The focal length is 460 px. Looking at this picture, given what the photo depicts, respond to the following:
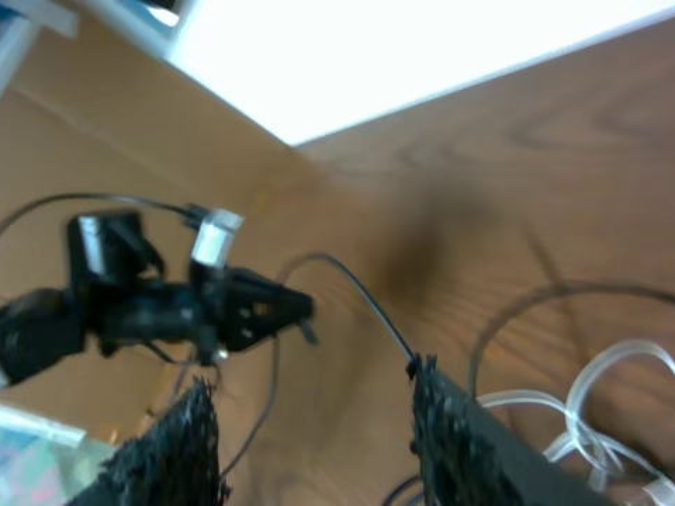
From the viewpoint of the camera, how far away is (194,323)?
390 mm

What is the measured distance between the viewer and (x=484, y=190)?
0.51m

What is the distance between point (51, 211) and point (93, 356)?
0.33 metres

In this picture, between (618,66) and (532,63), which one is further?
(532,63)

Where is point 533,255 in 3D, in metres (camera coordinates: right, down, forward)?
(0.171, 0.002, 0.416)

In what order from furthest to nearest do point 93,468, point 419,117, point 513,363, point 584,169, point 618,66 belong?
point 93,468 > point 419,117 > point 618,66 > point 584,169 > point 513,363

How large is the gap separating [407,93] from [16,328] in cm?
60.8

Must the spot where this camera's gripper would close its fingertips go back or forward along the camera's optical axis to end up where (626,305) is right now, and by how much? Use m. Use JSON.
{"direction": "forward", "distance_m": 0.240}

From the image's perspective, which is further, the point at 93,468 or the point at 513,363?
the point at 93,468

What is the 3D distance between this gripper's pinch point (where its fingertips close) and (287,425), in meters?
0.52

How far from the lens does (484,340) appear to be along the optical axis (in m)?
0.41

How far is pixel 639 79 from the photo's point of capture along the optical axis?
423mm

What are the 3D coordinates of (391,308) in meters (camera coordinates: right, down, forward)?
(0.060, 0.063, 0.528)

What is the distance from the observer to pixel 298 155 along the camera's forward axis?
3.462ft

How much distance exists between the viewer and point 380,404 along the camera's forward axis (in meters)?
0.47

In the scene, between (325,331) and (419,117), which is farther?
(419,117)

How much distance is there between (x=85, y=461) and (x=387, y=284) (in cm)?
85.4

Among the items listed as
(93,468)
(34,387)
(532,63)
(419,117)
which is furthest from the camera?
(93,468)

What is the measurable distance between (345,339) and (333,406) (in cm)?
8.4

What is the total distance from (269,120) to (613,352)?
2.932 ft

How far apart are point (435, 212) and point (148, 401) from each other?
0.82 m

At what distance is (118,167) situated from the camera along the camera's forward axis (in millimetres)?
951

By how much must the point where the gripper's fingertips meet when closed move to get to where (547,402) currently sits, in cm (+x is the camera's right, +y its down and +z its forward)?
(15.9, 7.4, 24.7)

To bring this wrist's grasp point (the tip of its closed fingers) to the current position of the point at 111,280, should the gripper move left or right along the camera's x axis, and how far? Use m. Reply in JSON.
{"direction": "left", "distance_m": 0.191}

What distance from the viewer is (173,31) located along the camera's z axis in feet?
2.95

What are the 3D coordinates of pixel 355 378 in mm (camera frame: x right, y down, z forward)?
(19, 142, 519)

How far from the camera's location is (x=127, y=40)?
940 mm
